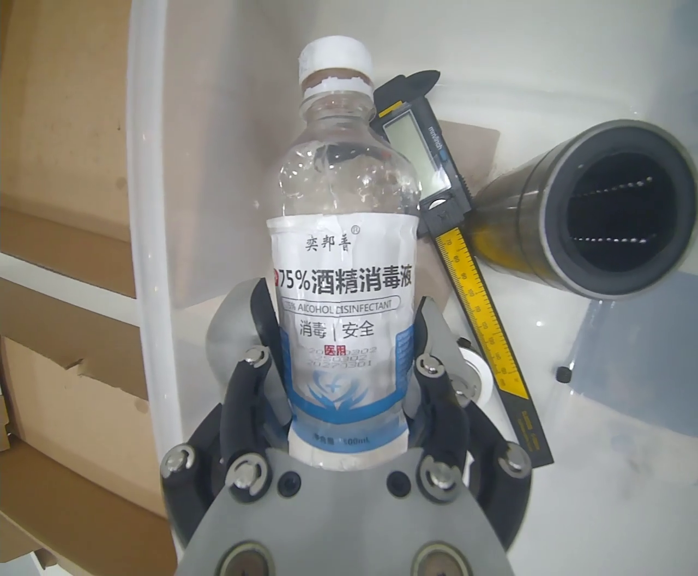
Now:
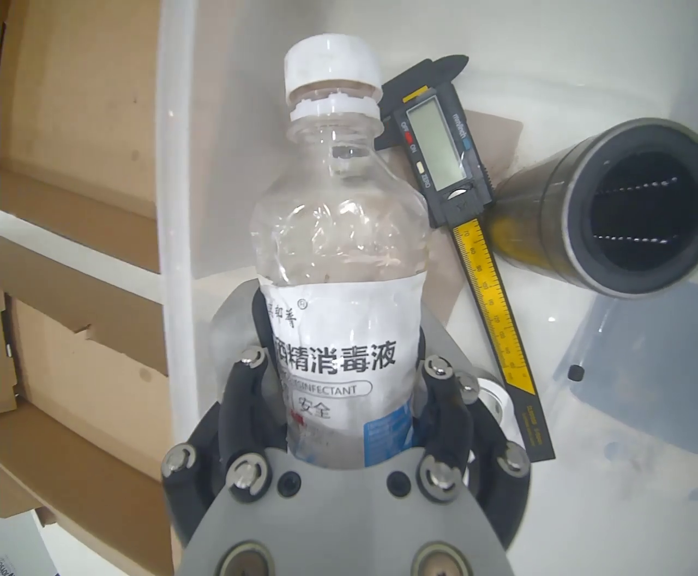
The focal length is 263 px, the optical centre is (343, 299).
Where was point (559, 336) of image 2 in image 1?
[550, 338]
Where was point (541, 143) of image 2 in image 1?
[516, 150]
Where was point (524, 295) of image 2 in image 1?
[510, 301]
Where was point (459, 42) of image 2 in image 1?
[431, 57]
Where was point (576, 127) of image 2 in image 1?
[550, 132]
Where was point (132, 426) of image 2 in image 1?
[124, 455]
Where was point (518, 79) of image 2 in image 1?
[490, 90]
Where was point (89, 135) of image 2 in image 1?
[71, 162]
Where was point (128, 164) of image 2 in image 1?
[112, 189]
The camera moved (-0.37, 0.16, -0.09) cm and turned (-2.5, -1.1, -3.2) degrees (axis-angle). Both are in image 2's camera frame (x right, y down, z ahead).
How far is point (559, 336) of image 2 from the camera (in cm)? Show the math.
Same point in image 1: (550, 338)
Lens distortion: too large to triangulate
Depth by eye ≈ 14.4 cm
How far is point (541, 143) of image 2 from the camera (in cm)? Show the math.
Same point in image 1: (516, 150)
Lens distortion: too large to triangulate
Depth by eye ≈ 12.4 cm
